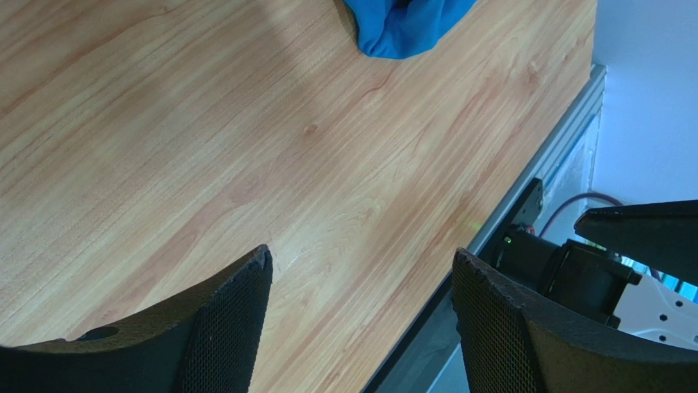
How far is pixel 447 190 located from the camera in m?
0.375

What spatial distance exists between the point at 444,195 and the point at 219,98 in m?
0.239

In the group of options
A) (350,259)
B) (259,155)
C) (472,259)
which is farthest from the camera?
(350,259)

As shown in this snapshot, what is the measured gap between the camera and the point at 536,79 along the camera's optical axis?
0.433 m

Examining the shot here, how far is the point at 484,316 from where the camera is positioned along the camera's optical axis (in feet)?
0.346

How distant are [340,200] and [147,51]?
5.74 inches

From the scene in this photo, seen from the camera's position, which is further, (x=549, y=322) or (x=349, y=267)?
(x=349, y=267)

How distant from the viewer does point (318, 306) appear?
0.978 ft

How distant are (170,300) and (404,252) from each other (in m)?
0.281

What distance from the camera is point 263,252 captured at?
14.0 centimetres

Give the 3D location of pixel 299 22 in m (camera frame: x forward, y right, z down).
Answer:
(0.207, -0.024, -0.086)

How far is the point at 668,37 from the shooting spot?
0.515 metres

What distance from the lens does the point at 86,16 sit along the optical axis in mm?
146

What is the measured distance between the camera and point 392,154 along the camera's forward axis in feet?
0.979

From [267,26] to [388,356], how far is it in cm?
34.0

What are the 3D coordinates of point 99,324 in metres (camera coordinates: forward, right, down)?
(0.187, -0.111, 0.057)

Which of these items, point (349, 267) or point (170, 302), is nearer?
point (170, 302)

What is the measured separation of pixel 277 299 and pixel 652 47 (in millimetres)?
583

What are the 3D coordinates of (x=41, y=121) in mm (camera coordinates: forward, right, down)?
(147, -107, -26)

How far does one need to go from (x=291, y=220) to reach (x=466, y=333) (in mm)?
147

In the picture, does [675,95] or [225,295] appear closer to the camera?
[225,295]

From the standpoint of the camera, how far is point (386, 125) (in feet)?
0.926

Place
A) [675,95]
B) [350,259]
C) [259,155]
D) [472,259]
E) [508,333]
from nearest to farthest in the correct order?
[508,333]
[472,259]
[259,155]
[350,259]
[675,95]
